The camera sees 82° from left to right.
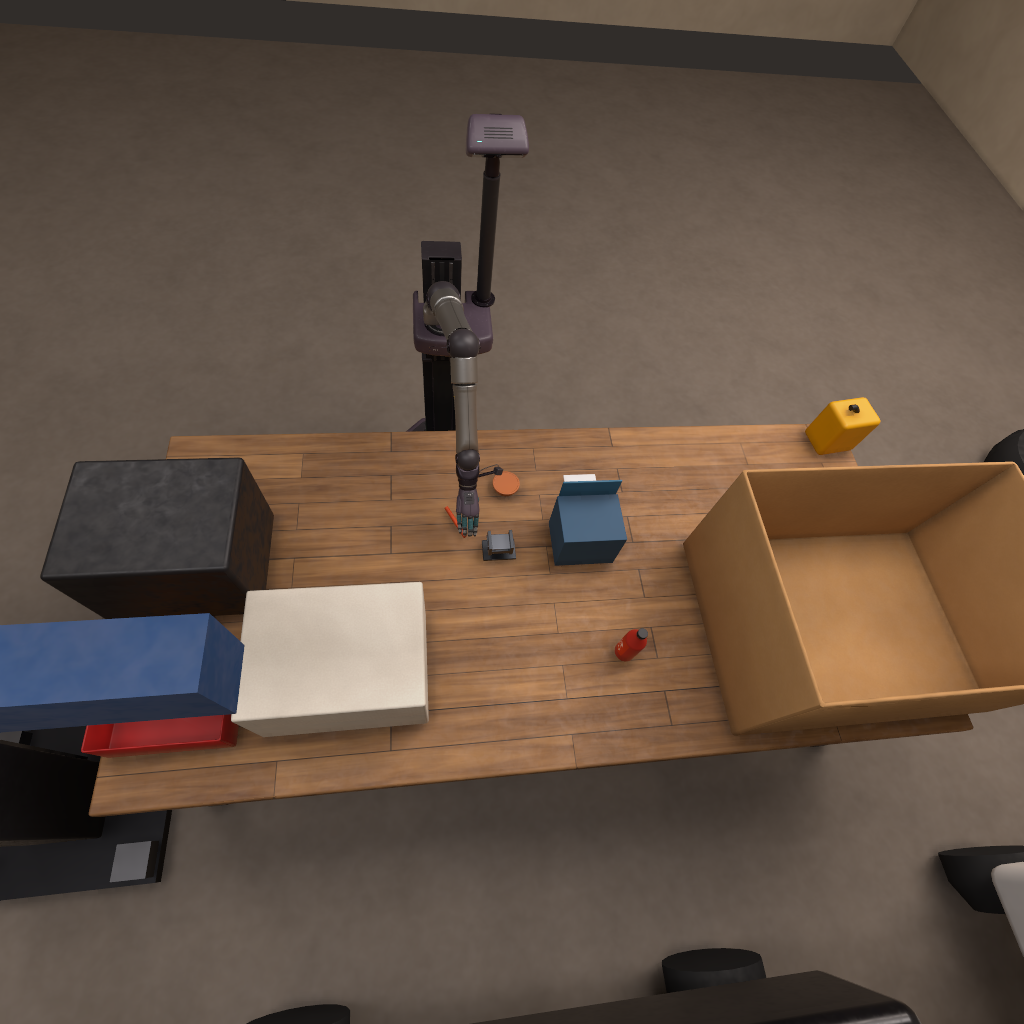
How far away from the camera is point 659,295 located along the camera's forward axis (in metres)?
4.097

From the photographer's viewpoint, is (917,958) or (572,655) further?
(917,958)

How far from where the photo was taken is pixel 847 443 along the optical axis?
96.00 inches

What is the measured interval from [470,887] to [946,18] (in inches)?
334.07

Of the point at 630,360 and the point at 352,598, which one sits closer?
the point at 352,598

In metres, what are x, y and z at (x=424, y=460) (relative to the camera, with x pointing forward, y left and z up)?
(2.287, 0.344, 0.202)

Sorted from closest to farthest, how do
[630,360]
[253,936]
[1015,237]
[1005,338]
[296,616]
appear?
[296,616], [253,936], [630,360], [1005,338], [1015,237]

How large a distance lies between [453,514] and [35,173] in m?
4.334

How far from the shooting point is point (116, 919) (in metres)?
2.165

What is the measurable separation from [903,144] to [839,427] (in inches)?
194.62

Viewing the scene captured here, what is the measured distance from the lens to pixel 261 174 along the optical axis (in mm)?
4298

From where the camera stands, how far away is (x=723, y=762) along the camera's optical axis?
264.4cm

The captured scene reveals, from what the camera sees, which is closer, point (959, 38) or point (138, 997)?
point (138, 997)

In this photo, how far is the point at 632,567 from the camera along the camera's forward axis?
2.154 m

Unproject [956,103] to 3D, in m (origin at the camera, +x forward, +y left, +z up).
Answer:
(5.668, -4.329, 3.978)

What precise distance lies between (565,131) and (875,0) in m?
4.028

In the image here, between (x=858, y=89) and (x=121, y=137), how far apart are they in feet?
22.076

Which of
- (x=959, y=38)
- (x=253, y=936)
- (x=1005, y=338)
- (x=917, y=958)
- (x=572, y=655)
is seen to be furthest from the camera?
(x=959, y=38)

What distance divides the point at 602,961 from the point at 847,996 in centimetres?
91.0

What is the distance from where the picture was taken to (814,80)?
5848mm

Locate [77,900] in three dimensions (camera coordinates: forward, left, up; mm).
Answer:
(2180, 1628, -1455)

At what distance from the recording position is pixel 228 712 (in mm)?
823

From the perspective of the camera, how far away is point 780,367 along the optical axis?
3.876 metres
